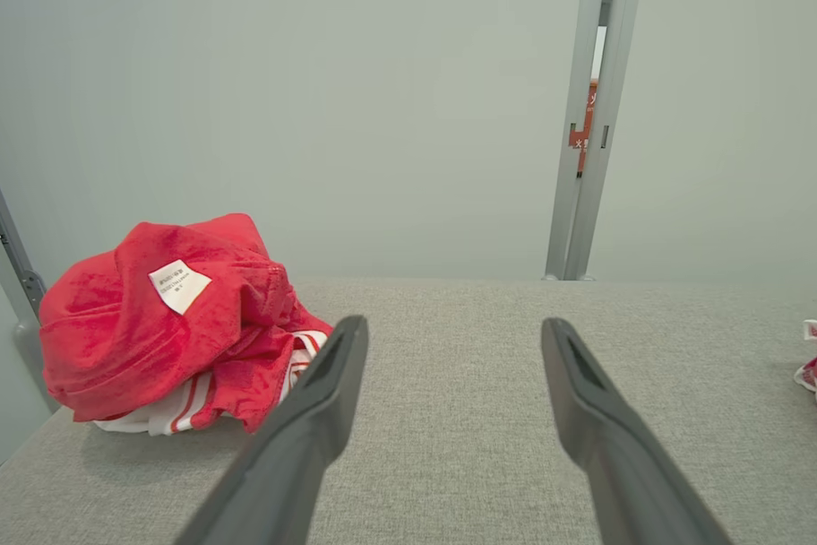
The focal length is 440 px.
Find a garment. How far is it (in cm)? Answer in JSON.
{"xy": [176, 318], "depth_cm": 24.6}
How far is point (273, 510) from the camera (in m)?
0.063
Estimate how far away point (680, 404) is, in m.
0.294
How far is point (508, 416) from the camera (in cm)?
28.5
